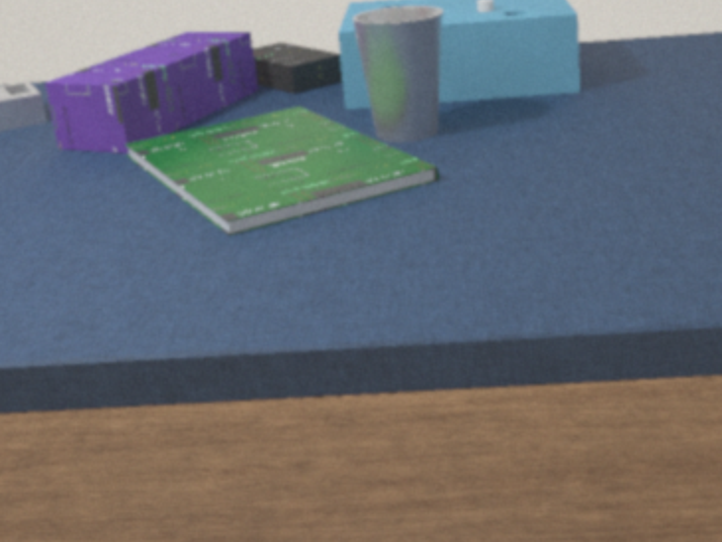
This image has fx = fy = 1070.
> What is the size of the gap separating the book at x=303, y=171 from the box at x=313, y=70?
9 centimeters.
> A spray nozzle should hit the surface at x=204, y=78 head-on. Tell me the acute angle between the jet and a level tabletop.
0 degrees.
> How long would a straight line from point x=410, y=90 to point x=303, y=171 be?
12 centimeters.
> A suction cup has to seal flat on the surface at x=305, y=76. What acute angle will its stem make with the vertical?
89 degrees.
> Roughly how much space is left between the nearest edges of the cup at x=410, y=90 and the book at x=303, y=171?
2 centimeters.
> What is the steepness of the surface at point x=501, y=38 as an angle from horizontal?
90 degrees.
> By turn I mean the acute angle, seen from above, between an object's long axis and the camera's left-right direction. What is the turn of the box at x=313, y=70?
54 degrees.
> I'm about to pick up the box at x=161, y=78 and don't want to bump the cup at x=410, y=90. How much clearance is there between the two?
18 centimeters.
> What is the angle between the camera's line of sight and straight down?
67 degrees.
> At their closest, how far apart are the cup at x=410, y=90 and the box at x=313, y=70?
17 centimeters.
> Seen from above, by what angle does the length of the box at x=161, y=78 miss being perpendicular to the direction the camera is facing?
64 degrees.
